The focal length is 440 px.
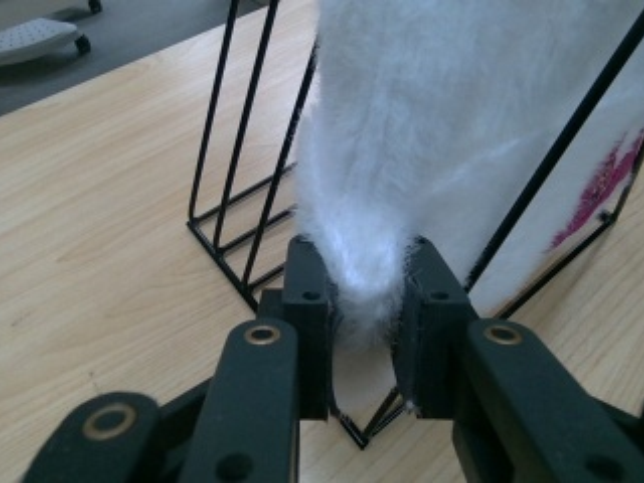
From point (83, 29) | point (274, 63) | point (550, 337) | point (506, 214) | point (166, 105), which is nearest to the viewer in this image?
point (506, 214)

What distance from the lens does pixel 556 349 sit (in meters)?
0.206

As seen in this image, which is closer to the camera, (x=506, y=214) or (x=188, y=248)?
(x=506, y=214)

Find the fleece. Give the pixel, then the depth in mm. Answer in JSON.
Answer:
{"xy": [447, 129], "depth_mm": 88}

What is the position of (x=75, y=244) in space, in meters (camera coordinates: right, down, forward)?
(-0.149, 0.002, 0.260)

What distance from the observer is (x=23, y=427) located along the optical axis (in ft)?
0.638

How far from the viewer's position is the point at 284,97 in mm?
343

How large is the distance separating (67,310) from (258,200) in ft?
0.407

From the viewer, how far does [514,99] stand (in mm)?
92

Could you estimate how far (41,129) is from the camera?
0.335 m

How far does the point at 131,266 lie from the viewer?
247 millimetres

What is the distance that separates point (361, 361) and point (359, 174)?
41mm

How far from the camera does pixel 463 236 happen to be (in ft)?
0.355

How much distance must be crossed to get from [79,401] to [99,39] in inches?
72.20

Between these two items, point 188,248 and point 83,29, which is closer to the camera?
point 188,248

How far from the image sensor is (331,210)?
0.089 meters

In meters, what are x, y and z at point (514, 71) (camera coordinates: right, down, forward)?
(0.039, -0.034, 0.089)

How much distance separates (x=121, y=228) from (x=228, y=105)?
134mm
